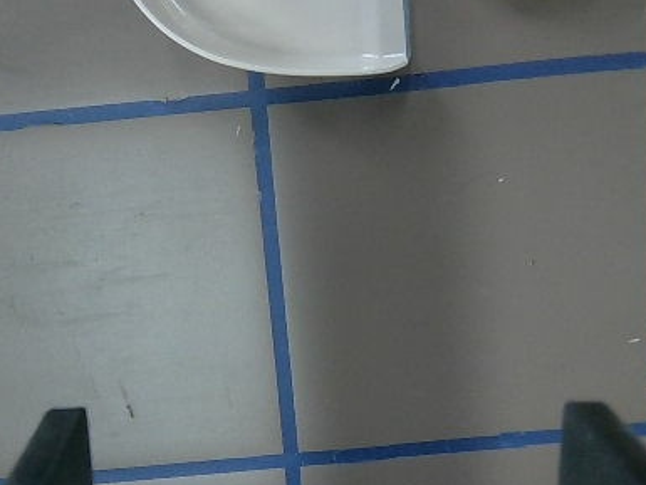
more distant: the spot at <74, 457> or the spot at <529, 5>	the spot at <529, 5>
depth reading for the spot at <218, 417>	0.507 metres
the spot at <218, 417>–the spot at <47, 12> distance	0.271 metres
